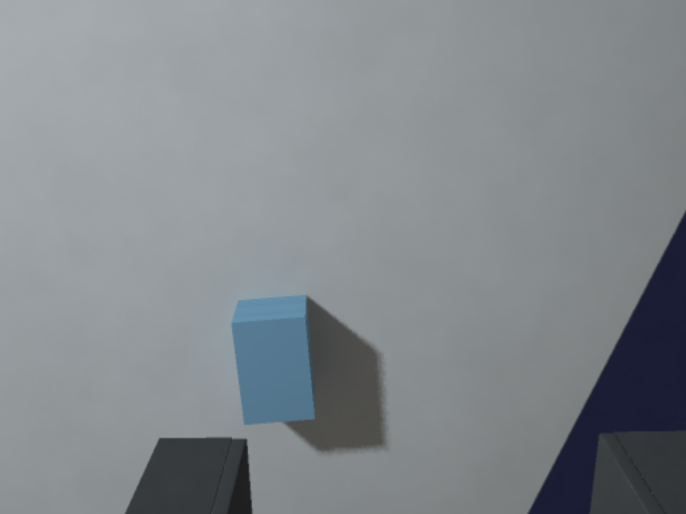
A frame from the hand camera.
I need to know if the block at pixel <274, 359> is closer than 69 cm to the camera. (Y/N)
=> Y.
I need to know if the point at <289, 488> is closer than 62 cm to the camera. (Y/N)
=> Y.
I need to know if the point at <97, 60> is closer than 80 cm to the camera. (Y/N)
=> Y.
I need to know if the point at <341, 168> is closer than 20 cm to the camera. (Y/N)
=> N.
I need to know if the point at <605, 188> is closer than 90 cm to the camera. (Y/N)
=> Y.
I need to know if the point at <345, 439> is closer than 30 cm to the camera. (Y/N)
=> N.
